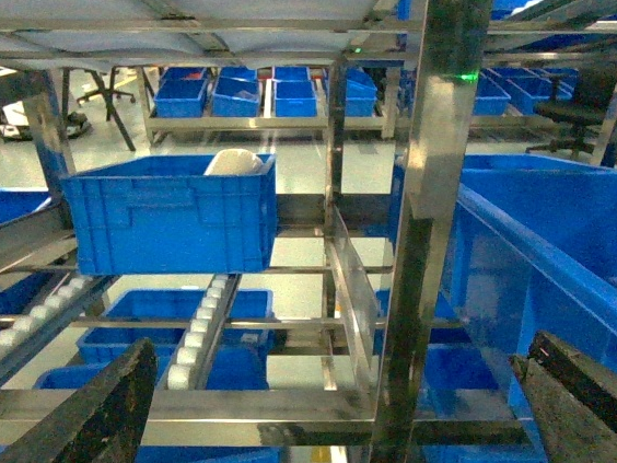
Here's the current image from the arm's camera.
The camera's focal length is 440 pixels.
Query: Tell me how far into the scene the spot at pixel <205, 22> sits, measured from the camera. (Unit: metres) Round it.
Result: approximately 0.48 metres
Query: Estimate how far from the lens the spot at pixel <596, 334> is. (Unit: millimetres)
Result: approximately 271 millimetres
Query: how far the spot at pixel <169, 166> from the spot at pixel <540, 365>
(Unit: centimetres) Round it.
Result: approximately 100 centimetres
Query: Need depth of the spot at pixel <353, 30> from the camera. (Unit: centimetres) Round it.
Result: approximately 51 centimetres
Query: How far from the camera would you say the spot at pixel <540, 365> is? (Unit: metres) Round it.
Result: approximately 0.10 metres
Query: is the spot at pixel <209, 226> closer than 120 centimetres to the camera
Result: yep
